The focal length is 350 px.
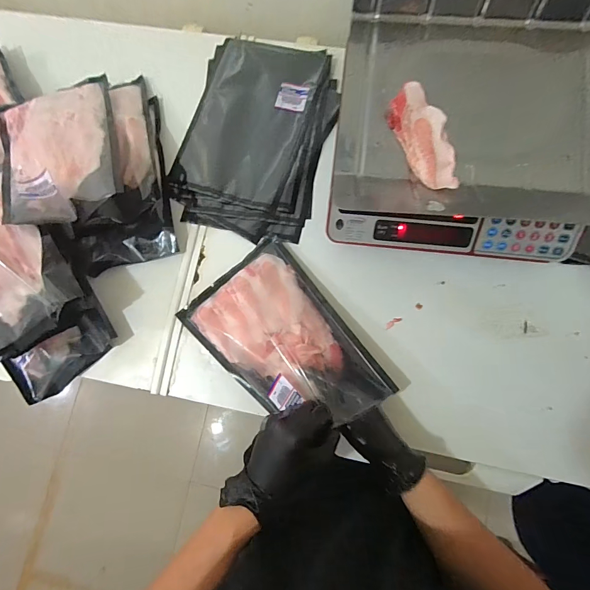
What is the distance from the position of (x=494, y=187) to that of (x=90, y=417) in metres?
1.849

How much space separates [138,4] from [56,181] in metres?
0.444

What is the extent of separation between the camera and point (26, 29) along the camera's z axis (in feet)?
2.256

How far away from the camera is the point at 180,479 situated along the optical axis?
177.8 cm

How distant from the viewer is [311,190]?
0.601 metres

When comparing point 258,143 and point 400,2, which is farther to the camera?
point 258,143

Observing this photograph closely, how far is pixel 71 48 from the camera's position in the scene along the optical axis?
2.208 ft

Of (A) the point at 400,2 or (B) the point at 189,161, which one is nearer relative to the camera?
(A) the point at 400,2

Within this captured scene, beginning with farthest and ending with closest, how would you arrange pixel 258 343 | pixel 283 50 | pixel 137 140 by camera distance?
pixel 283 50 > pixel 137 140 > pixel 258 343

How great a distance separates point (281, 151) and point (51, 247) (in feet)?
1.254

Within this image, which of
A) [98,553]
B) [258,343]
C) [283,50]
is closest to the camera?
[258,343]

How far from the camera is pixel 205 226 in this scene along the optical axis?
22.98 inches

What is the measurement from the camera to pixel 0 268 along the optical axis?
18.72 inches

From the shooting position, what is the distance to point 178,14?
28.42 inches

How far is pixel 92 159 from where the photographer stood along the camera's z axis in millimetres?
519

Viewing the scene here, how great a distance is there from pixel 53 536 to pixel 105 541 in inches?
8.90

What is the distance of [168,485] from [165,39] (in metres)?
1.877

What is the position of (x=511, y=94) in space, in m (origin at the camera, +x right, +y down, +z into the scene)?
(0.301, -0.278, 0.534)

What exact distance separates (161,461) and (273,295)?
166.3 centimetres

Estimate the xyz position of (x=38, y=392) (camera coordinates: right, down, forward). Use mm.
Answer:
(-389, 148, 503)

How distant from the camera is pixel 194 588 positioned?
13.36 inches

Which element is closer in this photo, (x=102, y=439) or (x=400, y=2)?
(x=400, y=2)

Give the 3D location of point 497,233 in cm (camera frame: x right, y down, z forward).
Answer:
(28.1, -8.2, 51.5)
